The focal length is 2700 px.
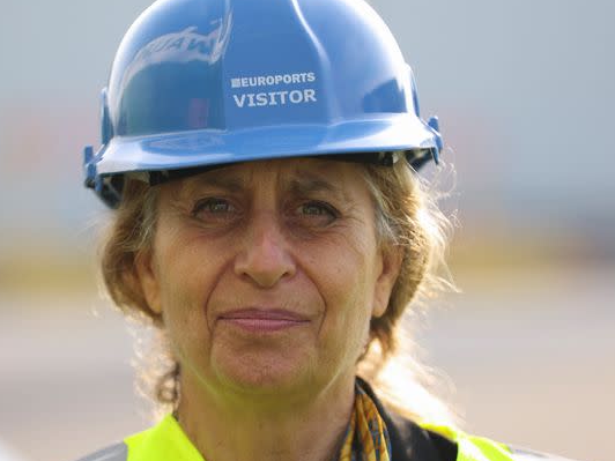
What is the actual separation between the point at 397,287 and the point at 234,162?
82cm

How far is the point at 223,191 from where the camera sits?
4924 millimetres

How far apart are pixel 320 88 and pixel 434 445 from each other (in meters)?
0.80

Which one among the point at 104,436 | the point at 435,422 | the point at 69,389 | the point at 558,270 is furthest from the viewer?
the point at 558,270

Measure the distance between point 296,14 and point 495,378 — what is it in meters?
18.5

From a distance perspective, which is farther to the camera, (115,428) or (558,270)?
(558,270)

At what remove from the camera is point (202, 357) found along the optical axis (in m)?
4.85

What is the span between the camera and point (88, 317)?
3164cm

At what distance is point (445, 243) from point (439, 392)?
14.1 meters

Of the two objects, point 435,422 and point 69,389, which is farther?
point 69,389

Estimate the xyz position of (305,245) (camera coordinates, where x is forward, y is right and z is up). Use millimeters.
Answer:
(4817, -3, -27)

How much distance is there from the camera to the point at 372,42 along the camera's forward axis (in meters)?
5.17

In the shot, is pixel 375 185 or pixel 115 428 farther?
pixel 115 428

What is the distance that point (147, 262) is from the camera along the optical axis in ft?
17.5

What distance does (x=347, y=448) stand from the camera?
5.10m

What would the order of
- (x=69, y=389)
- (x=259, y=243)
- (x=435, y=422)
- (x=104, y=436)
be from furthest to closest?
1. (x=69, y=389)
2. (x=104, y=436)
3. (x=435, y=422)
4. (x=259, y=243)

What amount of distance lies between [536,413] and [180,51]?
1533cm

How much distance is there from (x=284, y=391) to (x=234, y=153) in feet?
1.42

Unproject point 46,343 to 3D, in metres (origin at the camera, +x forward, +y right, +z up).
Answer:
(27.64, -2.67, -1.16)

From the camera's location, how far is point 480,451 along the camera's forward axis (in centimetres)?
527

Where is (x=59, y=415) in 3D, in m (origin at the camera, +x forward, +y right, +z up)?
(20.33, -1.87, -1.39)

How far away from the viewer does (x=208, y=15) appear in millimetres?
5001

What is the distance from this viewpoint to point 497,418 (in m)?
19.9
